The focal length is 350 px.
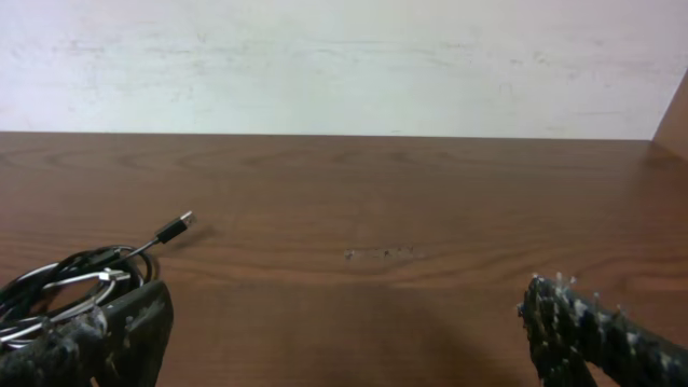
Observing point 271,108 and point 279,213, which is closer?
point 279,213

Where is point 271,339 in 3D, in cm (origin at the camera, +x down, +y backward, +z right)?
(11.4, -27.4, -5.7)

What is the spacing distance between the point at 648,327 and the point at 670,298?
5.2 cm

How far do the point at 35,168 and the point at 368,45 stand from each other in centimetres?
52.6

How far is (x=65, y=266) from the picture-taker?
31.4 cm

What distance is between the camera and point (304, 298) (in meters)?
0.308

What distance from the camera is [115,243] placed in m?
0.370

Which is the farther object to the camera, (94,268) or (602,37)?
(602,37)

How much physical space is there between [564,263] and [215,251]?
35.1 centimetres

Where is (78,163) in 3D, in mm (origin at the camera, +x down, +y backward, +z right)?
(-45, -517, -399)

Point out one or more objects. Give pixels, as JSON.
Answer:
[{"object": "cables", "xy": [73, 281]}]

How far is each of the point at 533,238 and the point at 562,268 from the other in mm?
47

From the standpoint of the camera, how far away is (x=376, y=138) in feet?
1.967

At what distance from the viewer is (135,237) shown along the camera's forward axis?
376 millimetres

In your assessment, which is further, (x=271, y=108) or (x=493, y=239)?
(x=271, y=108)

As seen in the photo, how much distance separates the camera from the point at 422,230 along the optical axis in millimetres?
390

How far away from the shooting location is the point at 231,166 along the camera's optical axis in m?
0.511

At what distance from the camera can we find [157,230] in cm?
35.2
